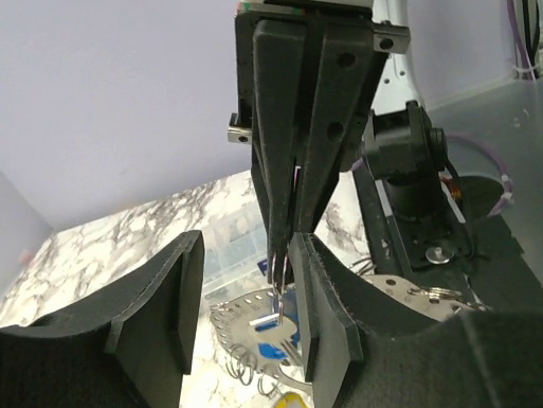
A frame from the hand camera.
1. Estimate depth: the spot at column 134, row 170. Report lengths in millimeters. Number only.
880
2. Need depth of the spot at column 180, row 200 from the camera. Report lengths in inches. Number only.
32.9
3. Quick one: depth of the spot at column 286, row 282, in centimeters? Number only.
20.9
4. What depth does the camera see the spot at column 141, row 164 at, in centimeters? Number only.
87.2
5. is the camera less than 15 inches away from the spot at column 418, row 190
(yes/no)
No
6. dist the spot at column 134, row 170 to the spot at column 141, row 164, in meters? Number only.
0.021
